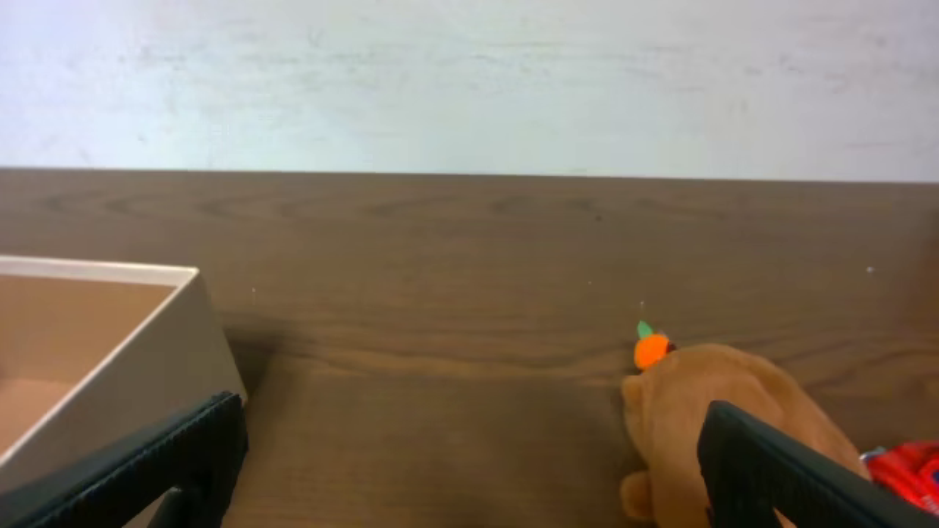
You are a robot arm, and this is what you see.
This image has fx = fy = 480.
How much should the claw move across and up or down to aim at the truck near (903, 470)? Right 7.9 in / down 4.1 in
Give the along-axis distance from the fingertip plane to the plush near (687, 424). 3.5 in
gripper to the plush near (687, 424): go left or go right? Right
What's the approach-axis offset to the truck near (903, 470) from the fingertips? 3.4 in
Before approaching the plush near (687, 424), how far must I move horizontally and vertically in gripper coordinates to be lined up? Right 3.8 in / down 3.2 in
